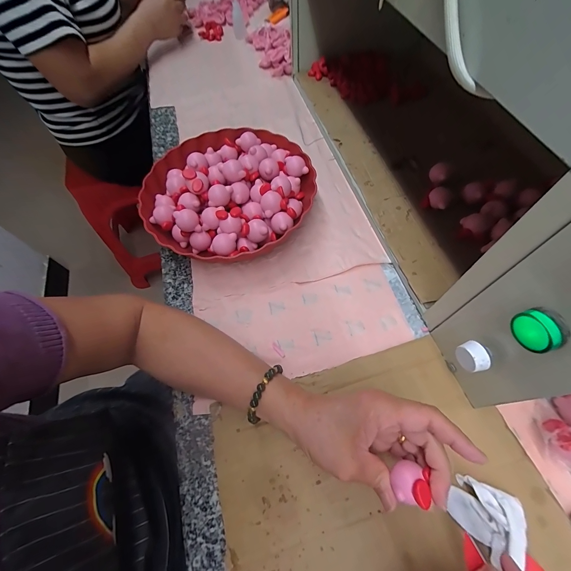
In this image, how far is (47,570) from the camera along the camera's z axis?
16.6 centimetres

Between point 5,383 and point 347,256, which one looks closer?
point 5,383

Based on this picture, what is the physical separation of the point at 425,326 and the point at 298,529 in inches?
9.70

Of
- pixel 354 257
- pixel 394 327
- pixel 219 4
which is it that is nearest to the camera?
pixel 394 327

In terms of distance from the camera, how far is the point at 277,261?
39.4cm

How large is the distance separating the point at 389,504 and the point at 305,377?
0.131 meters

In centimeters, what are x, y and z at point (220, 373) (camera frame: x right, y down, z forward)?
(-6.2, 8.5, 27.3)

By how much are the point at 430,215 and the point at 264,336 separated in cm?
28.7

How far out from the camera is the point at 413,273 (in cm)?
35.5

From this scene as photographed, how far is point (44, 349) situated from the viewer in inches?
7.80

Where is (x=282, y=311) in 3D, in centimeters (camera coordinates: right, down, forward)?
(-0.3, 3.3, 35.8)

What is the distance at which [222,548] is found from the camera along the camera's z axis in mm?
256

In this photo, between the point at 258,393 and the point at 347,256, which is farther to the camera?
the point at 347,256

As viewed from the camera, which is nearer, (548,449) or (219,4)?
(548,449)

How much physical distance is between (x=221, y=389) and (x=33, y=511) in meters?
0.141

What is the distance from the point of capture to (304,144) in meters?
0.514

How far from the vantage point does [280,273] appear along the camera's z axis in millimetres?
384

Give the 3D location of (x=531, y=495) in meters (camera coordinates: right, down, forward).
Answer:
(0.222, 0.189, 0.255)

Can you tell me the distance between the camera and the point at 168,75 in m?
0.704

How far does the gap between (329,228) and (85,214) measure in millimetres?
874

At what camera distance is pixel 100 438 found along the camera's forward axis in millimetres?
250

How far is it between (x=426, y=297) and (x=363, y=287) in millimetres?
74

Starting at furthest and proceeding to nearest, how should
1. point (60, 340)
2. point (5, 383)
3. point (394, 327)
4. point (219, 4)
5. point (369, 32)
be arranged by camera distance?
point (219, 4) → point (369, 32) → point (394, 327) → point (60, 340) → point (5, 383)
